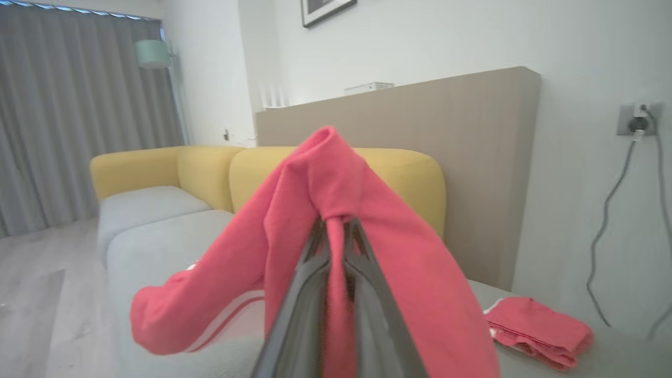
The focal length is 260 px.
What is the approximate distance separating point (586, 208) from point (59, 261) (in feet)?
9.67

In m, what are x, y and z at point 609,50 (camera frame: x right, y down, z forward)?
(0.794, -0.436, 0.690)

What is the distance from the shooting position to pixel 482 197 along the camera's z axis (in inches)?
31.35

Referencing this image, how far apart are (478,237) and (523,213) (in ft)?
0.84

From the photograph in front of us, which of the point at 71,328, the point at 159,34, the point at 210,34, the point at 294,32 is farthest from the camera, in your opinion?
the point at 159,34

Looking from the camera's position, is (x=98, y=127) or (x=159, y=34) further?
(x=159, y=34)

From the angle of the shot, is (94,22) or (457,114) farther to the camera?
(94,22)

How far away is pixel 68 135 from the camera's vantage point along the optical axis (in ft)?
8.19

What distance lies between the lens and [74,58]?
2.43 metres

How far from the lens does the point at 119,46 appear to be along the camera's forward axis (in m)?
2.68

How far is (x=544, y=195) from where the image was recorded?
88.4 cm

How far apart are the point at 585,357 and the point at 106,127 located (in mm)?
3882

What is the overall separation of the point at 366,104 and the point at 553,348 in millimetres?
940

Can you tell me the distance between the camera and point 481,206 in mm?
803

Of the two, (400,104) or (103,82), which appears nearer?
(400,104)

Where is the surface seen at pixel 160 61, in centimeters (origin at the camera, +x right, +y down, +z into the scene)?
(-178.2, -141.6, 252.9)

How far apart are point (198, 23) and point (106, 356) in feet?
8.01

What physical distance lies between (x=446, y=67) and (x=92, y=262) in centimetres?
241.2

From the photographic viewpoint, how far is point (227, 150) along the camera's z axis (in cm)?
159.8

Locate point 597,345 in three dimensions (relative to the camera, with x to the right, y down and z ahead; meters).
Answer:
(0.466, 0.259, 0.426)

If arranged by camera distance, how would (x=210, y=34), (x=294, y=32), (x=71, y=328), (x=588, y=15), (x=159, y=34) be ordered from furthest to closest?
1. (x=159, y=34)
2. (x=210, y=34)
3. (x=294, y=32)
4. (x=71, y=328)
5. (x=588, y=15)

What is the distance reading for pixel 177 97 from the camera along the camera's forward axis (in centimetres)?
299.8

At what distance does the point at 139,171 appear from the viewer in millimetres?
2238
